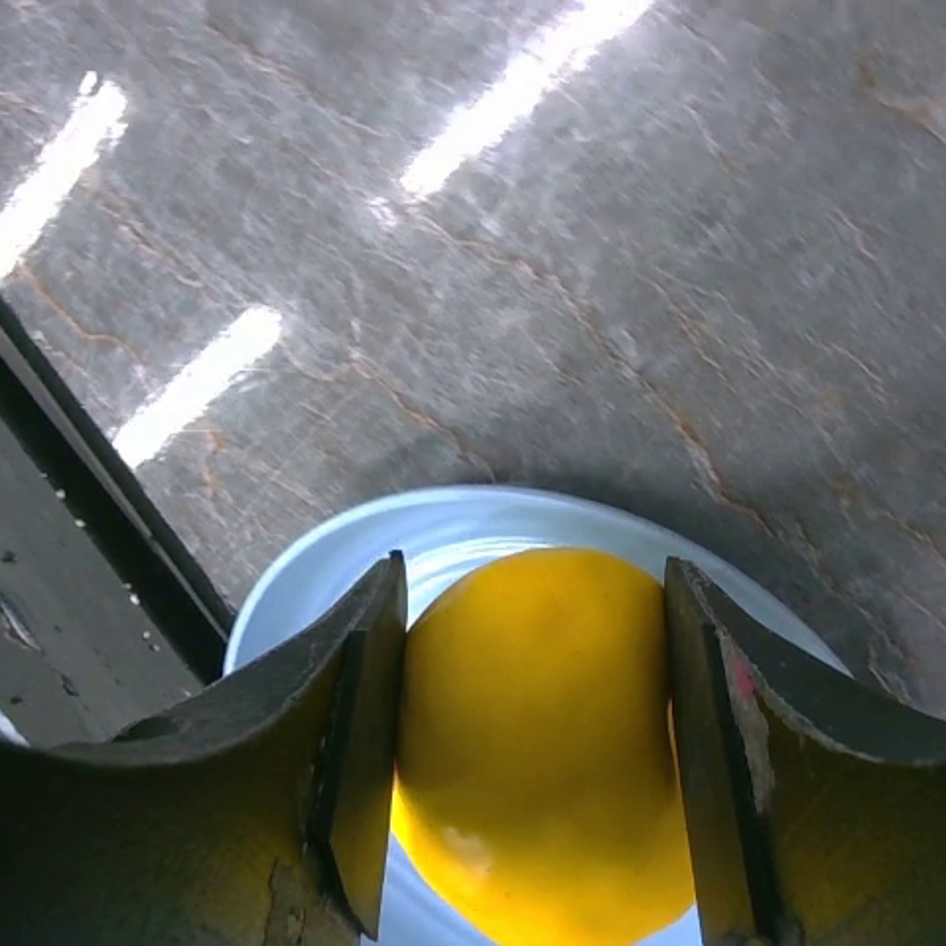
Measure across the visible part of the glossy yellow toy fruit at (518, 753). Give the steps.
Physical size ~ 4.5 cm
Opposite edges: (398, 766), (669, 737)
Size in the image = sqrt((669 - 398)**2 + (766 - 737)**2) = 273 px
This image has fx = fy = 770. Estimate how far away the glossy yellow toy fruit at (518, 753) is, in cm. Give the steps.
Distance from the camera = focal length * physical size / size in the image = 770 * 4.5 / 273 = 12.7 cm
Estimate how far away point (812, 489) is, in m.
0.176
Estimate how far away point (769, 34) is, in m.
0.147
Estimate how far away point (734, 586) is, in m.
0.169
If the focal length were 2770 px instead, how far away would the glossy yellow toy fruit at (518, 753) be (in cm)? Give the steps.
Distance from the camera = focal length * physical size / size in the image = 2770 * 4.5 / 273 = 45.7 cm
